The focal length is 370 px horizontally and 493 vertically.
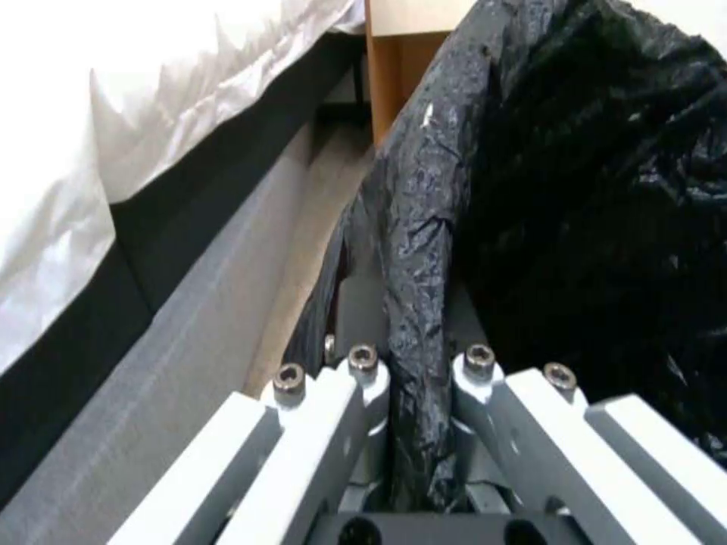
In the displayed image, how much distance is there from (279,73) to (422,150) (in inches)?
24.63

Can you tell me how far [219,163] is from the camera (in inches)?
20.55

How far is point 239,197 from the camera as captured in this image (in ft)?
1.92

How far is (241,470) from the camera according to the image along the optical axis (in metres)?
0.07

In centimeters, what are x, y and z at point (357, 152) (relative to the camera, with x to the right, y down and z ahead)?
(-1.6, -28.1, 115.3)

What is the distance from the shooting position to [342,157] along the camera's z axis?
1.15 m

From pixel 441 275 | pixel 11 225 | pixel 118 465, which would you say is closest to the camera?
pixel 441 275

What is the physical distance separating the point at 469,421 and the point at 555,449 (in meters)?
0.03

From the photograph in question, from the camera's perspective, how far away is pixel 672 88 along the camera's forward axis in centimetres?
15.4

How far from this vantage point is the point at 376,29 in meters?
0.86

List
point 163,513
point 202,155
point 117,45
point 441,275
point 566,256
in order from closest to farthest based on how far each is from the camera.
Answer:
1. point 163,513
2. point 441,275
3. point 566,256
4. point 117,45
5. point 202,155

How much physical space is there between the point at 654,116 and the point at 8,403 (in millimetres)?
452

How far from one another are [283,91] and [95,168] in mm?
451

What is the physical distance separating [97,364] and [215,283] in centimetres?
16.6

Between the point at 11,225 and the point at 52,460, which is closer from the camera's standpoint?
the point at 11,225

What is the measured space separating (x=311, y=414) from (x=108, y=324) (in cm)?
38.4

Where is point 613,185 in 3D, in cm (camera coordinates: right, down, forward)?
(12.4, -3.3, 18.1)

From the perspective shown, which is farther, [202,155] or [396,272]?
[202,155]

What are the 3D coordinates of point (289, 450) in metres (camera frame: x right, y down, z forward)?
(-0.014, 0.026, 0.070)

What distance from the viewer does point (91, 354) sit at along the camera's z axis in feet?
1.16

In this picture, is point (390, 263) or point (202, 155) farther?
point (202, 155)

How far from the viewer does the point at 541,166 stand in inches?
6.77

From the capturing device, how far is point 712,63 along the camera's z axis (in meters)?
0.15
